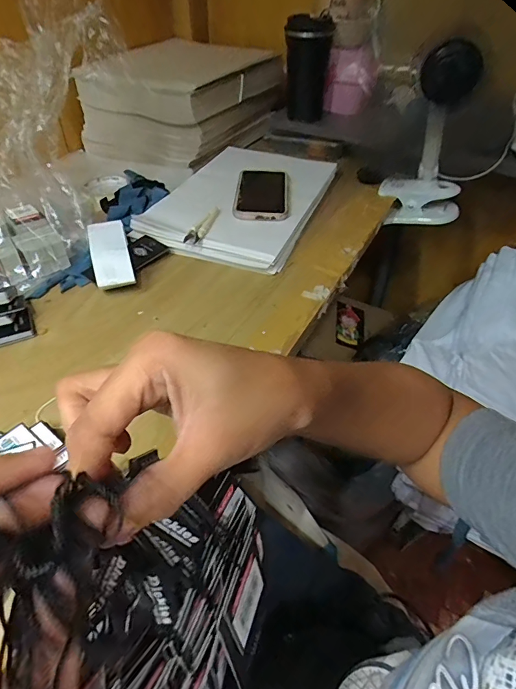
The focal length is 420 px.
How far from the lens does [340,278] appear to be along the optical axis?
560 mm

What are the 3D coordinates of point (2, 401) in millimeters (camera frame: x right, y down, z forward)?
(-244, 54, 398)

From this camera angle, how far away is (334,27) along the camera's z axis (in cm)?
74.2

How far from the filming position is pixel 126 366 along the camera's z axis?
0.156m

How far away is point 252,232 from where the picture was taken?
0.569m

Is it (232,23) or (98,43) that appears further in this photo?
(232,23)

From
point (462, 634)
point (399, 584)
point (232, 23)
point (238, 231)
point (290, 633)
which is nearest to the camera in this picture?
point (462, 634)

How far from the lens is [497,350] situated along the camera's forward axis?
764 mm

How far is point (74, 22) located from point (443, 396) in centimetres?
58.4

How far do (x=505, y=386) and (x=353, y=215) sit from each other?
381 mm

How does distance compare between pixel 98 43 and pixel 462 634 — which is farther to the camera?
pixel 98 43

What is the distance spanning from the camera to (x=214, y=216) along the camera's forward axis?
1.951 feet

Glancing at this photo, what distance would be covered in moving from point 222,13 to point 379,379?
104.9 cm

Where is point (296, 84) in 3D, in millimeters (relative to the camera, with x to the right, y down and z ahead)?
(75, -504, 808)

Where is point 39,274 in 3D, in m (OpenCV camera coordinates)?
(-0.277, -0.088, 0.528)

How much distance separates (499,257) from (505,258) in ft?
0.038

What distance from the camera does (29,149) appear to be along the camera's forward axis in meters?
0.510

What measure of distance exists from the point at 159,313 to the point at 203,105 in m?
0.421

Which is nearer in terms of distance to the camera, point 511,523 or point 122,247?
point 511,523

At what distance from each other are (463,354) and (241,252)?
1.490 ft

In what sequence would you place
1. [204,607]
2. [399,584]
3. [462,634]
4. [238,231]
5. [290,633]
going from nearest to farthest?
1. [204,607]
2. [462,634]
3. [290,633]
4. [238,231]
5. [399,584]

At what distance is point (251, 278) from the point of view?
537mm

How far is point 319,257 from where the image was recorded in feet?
1.918
